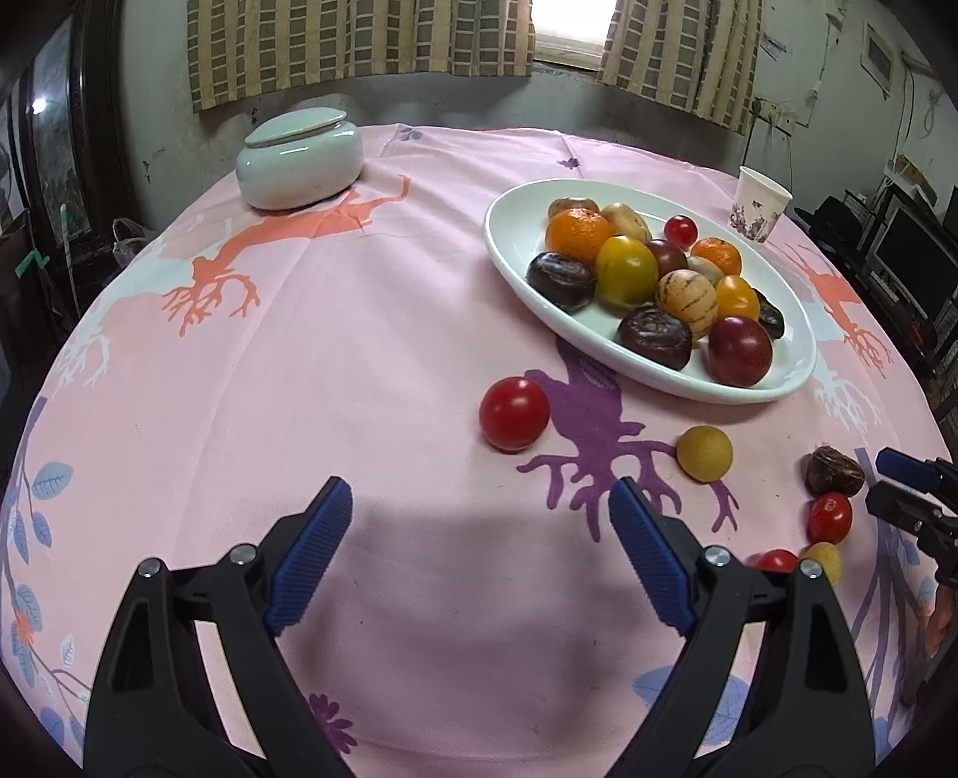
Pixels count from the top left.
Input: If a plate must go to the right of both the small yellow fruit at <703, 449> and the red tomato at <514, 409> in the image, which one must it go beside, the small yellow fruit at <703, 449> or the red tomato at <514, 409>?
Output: the small yellow fruit
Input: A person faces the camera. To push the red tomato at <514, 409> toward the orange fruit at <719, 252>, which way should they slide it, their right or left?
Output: left
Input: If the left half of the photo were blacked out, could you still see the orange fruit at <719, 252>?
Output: yes
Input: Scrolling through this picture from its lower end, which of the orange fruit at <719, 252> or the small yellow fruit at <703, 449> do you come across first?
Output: the small yellow fruit
